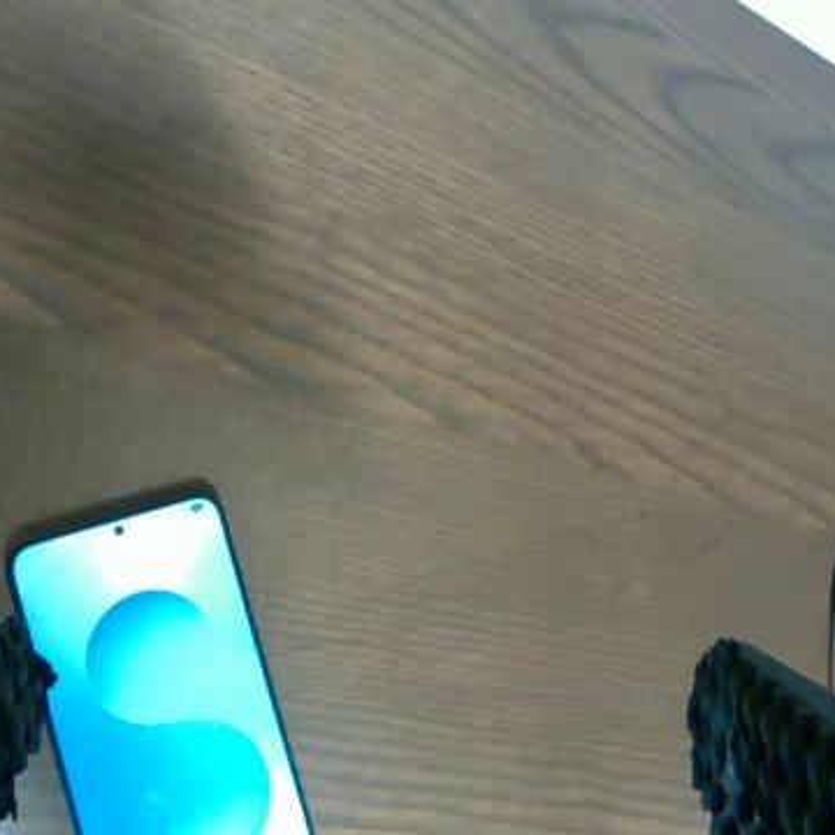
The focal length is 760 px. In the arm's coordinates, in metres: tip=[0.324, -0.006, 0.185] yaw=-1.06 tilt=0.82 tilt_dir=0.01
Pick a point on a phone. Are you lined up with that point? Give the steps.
Phone: at (121, 569)
Going straight down, the gripper lands at: (115, 630)
Offset right in the picture ≈ 0.000 m
Offset up in the picture ≈ 0.021 m
Picture right, in the arm's axes = (cos(yaw), sin(yaw)) = (cos(-1.06), sin(-1.06)) = (0.489, -0.872)
Picture up, in the arm's axes = (-sin(yaw), cos(yaw)) = (0.872, 0.489)
Move = offset right · picture right + offset up · picture up = 0.000 · (0.489, -0.872) + 0.021 · (0.872, 0.489) = (0.018, 0.010) m
Target = tip + move = (0.324, -0.006) + (0.018, 0.010) = (0.342, 0.004) m
Length of the move = √(0.018² + 0.010²) = 0.021 m
Lined up (within 0.02 m)? 0.021 ≥ 0.02, so no
